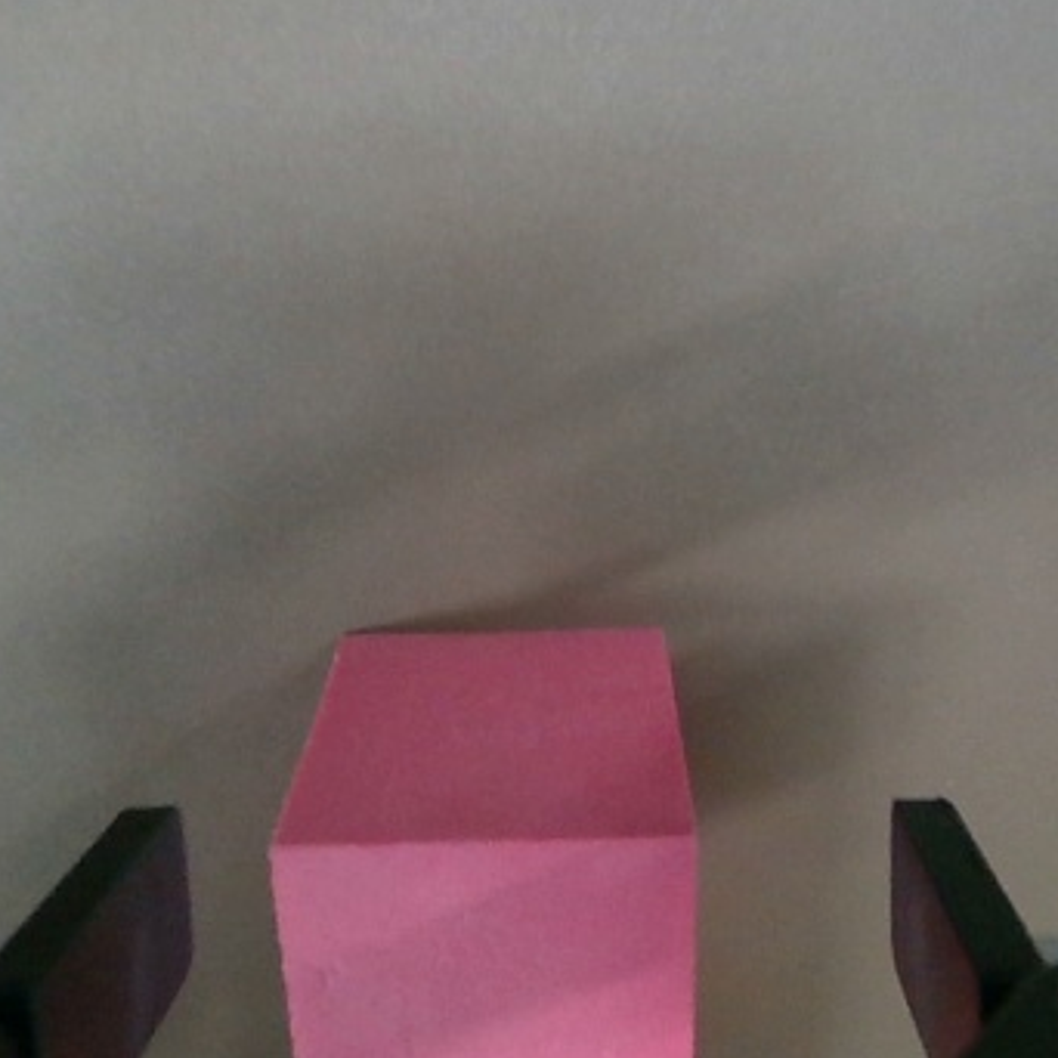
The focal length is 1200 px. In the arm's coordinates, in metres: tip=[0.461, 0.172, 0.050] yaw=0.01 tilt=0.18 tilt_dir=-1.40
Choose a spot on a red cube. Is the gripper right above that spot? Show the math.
Red cube: pixel (493, 889)
Going straight down, the gripper lands at: (542, 764)
Gap right in the picture ≈ -0.007 m
Gap up in the picture ≈ -0.011 m
Picture right, in the arm's axes = (cos(yaw), sin(yaw)) = (cos(0.01), sin(0.01)) = (1.000, 0.010)
Picture up, in the arm's axes = (-sin(yaw), cos(yaw)) = (-0.010, 1.000)
Move = gap right × picture right + gap up × picture up = -0.007 × (1.000, 0.010) + (-0.011) × (-0.010, 1.000) = (-0.007, -0.011) m
New position = tip + move = (0.461, 0.172) + (-0.007, -0.011) = (0.454, 0.161) m
Length of the move = √((-0.007)² + (-0.011)²) = 0.013 m
Lined up (within 0.02 m)? 0.013 < 0.02, so yes
